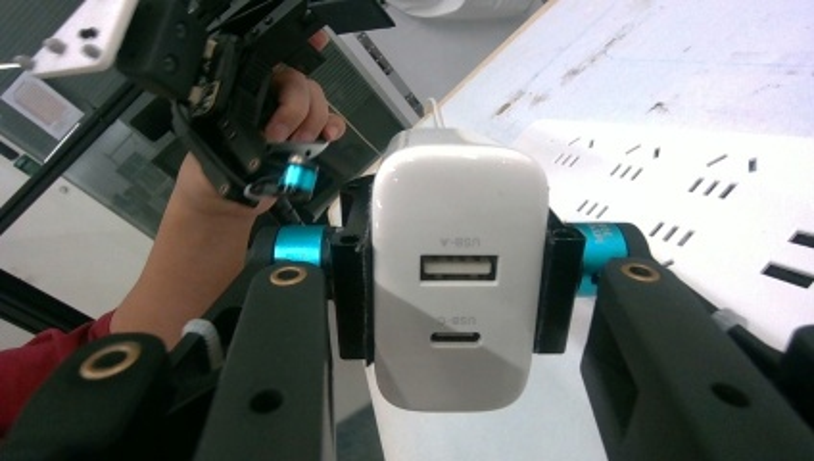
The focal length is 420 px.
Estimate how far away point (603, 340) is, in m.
0.073
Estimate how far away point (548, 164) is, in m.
0.250
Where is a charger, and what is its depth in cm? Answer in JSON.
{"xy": [457, 279], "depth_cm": 7.9}
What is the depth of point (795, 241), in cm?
13.3
